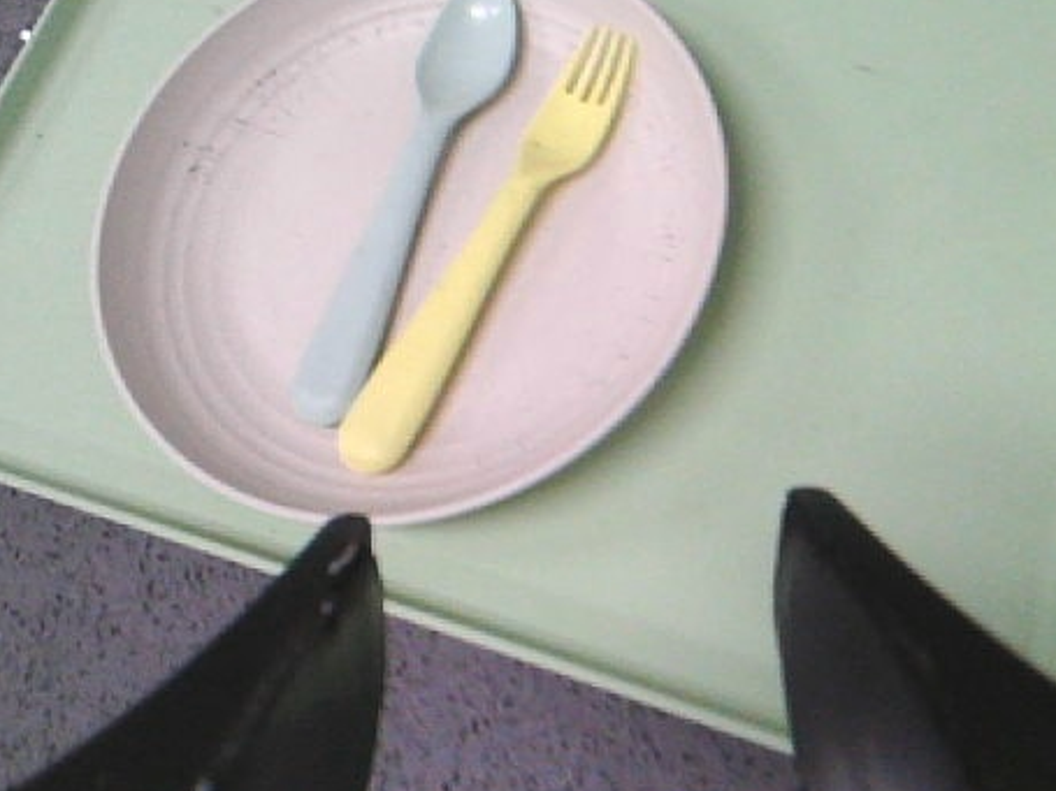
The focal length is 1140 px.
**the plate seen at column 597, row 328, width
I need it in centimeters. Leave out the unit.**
19.3

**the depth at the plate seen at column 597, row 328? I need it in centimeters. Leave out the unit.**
34.7

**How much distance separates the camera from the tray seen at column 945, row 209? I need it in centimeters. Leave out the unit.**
34.4

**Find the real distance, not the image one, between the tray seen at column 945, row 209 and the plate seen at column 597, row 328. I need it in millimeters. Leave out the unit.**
110

